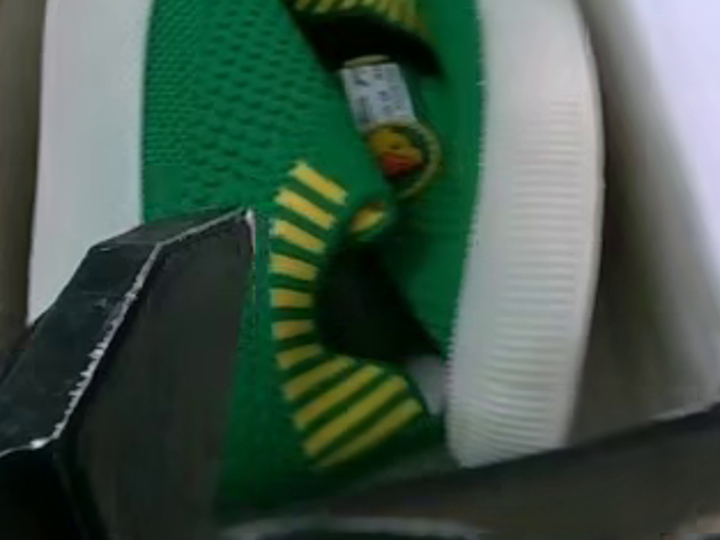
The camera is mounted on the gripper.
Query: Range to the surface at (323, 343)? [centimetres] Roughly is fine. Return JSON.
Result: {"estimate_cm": 19}
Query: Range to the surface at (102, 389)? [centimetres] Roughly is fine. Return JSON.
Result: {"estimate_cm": 6}
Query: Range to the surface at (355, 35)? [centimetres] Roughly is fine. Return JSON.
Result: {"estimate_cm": 23}
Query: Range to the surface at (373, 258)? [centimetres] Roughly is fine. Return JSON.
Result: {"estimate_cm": 20}
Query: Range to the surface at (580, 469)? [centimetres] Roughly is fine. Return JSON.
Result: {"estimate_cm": 15}
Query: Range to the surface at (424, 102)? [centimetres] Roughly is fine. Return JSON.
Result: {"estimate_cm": 22}
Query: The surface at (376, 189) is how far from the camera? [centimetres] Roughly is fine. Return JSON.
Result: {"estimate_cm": 19}
